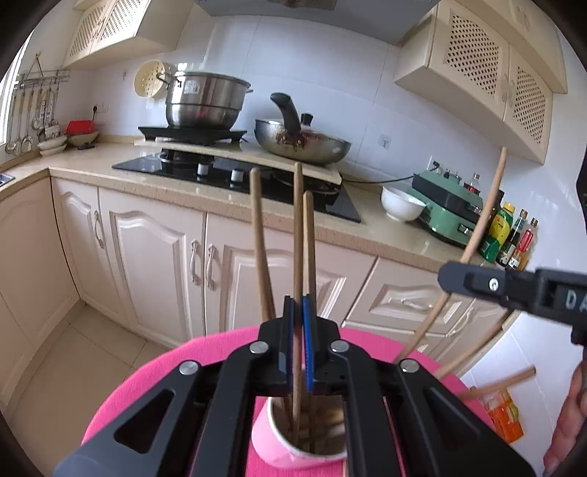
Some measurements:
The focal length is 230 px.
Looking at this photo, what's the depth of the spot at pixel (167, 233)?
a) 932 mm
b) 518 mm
b
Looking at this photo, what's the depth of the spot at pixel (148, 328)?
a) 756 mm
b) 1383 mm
a
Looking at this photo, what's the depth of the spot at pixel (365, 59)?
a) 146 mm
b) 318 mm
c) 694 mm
c
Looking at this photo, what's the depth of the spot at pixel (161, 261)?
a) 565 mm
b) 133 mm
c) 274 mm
a
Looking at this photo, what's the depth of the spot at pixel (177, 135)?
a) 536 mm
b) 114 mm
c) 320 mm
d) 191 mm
a
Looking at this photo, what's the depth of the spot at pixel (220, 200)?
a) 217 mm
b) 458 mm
b
